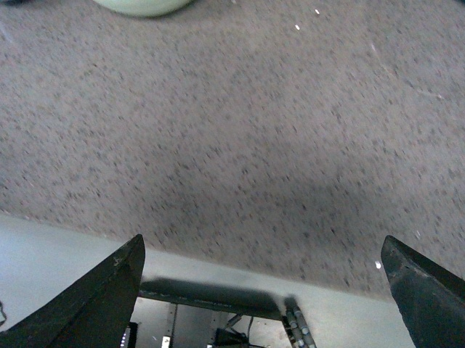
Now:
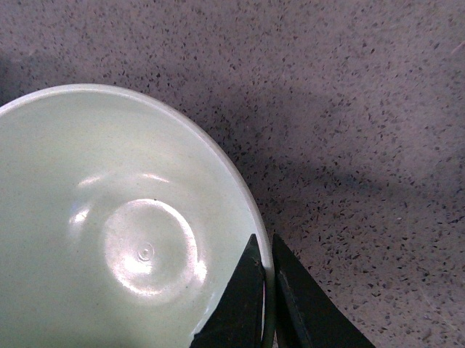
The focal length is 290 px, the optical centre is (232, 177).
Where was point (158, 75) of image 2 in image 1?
out of view
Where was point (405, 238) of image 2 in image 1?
out of view
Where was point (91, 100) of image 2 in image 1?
out of view
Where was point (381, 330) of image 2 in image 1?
out of view
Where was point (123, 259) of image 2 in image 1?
out of view
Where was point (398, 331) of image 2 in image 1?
out of view
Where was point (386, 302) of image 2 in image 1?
out of view
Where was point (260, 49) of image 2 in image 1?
out of view
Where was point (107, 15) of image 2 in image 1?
out of view
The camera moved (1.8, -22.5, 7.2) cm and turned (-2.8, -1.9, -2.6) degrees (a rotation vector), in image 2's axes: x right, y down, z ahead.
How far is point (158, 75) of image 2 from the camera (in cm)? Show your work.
In image 1: out of view, so can't triangulate
Estimated depth ≈ 17.8 cm
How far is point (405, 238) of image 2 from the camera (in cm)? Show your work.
In image 1: out of view, so can't triangulate
Estimated depth ≈ 14.6 cm
